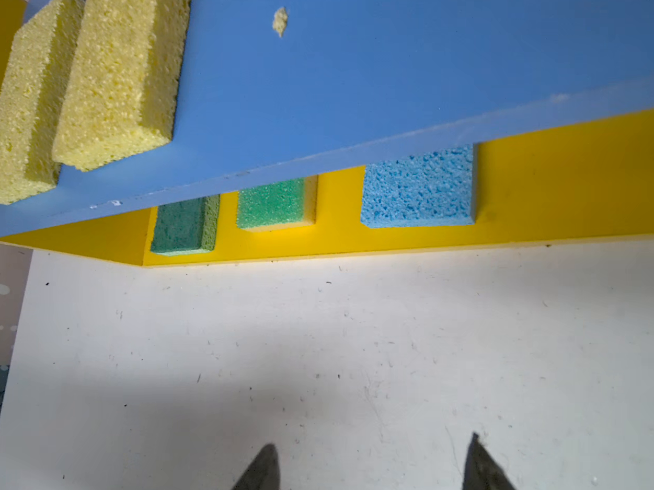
Which one's nearer, the shelf at pixel column 469, row 49 or point column 82, row 209?
A. point column 82, row 209
B. the shelf at pixel column 469, row 49
=> B
Find the real distance, not the image one, between the shelf at pixel column 469, row 49 and point column 231, row 224.
A. 466 millimeters
B. 284 millimeters
=> B
quick q: point column 367, row 473 under 500 millimeters from the cam?
A. No
B. Yes
=> B
What's the camera's distance to point column 231, row 224?
A. 201 millimeters
B. 595 millimeters
C. 346 millimeters
D. 117 millimeters
=> C
Does point column 11, row 261 sit beyond the 1000 millimeters mark from the camera?
A. Yes
B. No
=> B
